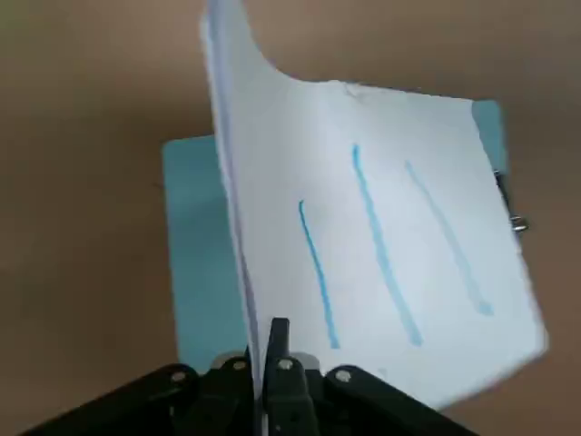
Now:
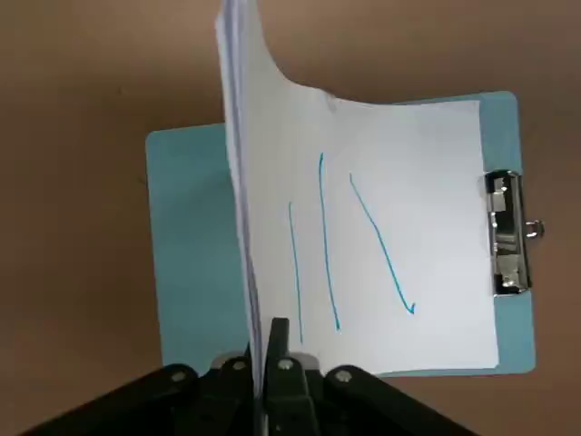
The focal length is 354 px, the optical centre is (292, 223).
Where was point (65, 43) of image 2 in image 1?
[88, 62]
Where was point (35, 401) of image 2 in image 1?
[54, 401]
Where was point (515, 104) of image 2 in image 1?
[498, 111]
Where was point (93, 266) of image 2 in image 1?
[112, 268]
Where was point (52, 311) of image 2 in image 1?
[71, 312]
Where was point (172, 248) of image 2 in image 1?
[187, 249]
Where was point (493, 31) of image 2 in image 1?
[476, 49]
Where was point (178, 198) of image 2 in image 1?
[193, 202]
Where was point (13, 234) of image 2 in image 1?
[34, 240]
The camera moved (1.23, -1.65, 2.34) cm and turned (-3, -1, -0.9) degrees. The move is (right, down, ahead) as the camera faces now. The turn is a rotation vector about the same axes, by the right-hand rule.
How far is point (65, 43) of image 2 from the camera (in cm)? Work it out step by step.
Same point in image 1: (88, 62)
Lens distortion: small
Without the rotation = (88, 62) rotated by (3, 1, 0.9) degrees = (94, 38)
Parallax in x = 94 - 65 = 29 px
Pixels from centre = 94 - 292 = -198 px
Depth = (focal length × move right - pixels from centre × move ahead) / parallax = (354 × 1.23 - (-198) × 2.34) / 29 = (435.42 - (-463.32)) / 29 = 898.74 / 29 = 31.0 cm
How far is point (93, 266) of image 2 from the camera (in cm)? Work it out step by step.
Same point in image 1: (112, 268)
Lens distortion: small
Without the rotation = (112, 268) rotated by (3, 1, 0.9) degrees = (120, 246)
Parallax in x = 120 - 93 = 27 px
Pixels from centre = 120 - 292 = -172 px
Depth = (focal length × move right - pixels from centre × move ahead) / parallax = (354 × 1.23 - (-172) × 2.34) / 27 = (435.42 - (-402.48)) / 27 = 837.9 / 27 = 31.0 cm
